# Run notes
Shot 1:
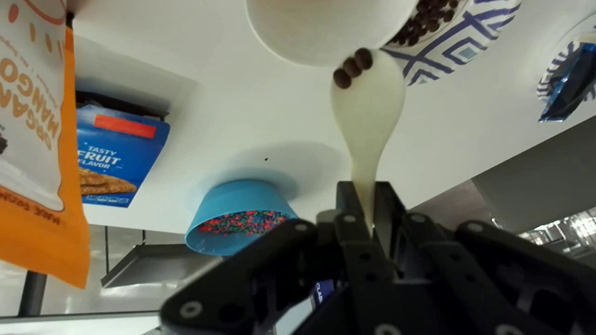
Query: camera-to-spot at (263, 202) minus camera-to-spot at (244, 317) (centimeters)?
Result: Approximately 38.6 centimetres.
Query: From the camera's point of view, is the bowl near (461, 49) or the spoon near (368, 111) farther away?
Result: The bowl.
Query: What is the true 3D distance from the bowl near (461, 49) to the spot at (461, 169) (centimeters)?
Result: Approximately 34.7 centimetres.
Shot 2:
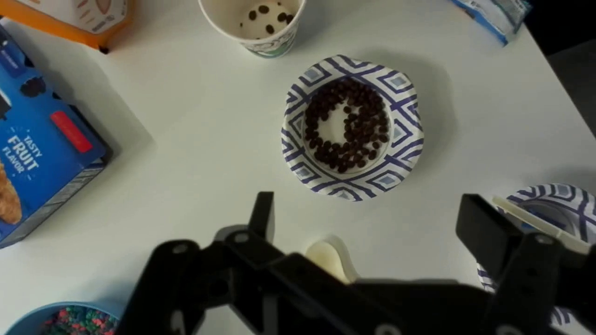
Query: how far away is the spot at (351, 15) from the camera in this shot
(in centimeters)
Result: Approximately 37.2 centimetres.
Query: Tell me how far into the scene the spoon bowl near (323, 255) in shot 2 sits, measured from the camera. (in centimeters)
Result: Approximately 39.5 centimetres.
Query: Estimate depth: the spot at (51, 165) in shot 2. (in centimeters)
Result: Approximately 35.5 centimetres.
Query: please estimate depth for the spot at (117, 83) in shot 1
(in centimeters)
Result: Approximately 32.2 centimetres.
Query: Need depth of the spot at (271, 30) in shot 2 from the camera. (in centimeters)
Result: Approximately 37.2 centimetres.
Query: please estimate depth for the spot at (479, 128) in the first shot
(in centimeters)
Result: Approximately 51.1 centimetres.
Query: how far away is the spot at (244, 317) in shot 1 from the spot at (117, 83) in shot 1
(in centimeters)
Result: Approximately 30.8 centimetres.
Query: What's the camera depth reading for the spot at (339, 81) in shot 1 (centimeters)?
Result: Approximately 17.5 centimetres.
